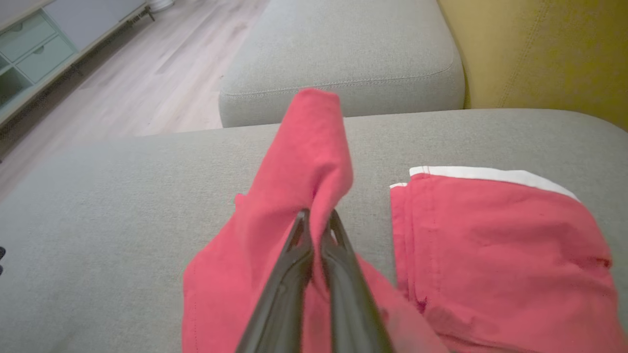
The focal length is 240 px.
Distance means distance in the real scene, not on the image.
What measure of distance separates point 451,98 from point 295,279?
1.793 feet

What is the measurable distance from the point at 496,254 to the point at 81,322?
1.319 feet

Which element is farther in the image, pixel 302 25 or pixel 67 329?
pixel 302 25

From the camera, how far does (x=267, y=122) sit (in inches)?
22.02

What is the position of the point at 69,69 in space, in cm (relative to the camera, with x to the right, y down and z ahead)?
(-206.7, -107.2, 193.1)

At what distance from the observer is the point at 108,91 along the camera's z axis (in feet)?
5.140

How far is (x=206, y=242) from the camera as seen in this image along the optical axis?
0.881 ft

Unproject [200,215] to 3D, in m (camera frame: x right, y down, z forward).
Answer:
(-0.138, 0.023, 0.295)

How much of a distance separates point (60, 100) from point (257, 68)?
2.137 m

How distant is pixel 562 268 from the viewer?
15.9 cm

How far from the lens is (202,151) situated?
15.04 inches

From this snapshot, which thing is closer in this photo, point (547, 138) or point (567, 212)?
point (567, 212)

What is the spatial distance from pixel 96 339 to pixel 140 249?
97 millimetres

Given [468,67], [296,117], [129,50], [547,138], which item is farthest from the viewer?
[129,50]

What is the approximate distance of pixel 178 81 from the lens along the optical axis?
56.19 inches

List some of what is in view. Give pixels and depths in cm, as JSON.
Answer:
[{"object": "garment", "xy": [490, 245], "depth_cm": 17.4}]

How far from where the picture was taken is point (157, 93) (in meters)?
1.392

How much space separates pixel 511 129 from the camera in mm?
305
